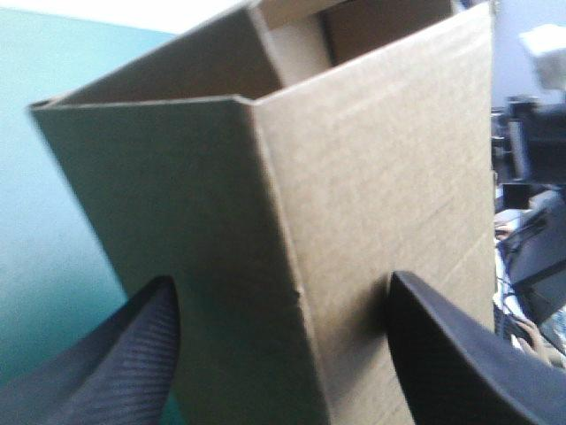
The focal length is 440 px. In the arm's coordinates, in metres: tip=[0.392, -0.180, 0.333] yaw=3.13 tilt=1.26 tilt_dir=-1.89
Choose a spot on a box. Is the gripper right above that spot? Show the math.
Box: at (370, 158)
Going straight down, the gripper lands at: (285, 305)
Offset right in the image ≈ -0.008 m, ignoring height (the point only appears right of the landing spot because of the viewpoint)
Offset up in the image ≈ 0.019 m
Image right, in the arm's axes = (cos(yaw), sin(yaw)) = (cos(3.13), sin(3.13)) = (-1.000, 0.012)
Image up, in the arm's axes = (-sin(yaw), cos(yaw)) = (-0.012, -1.000)
Move = offset right × image right + offset up × image up = -0.008 × (-1.000, 0.012) + 0.019 × (-0.012, -1.000) = (0.008, -0.019) m
Target = tip + move = (0.392, -0.180) + (0.008, -0.019) = (0.400, -0.199) m
Distance to move = √(0.008² + (-0.019)²) = 0.021 m
Lined up (within 0.02 m)? 0.021 ≥ 0.02, so no
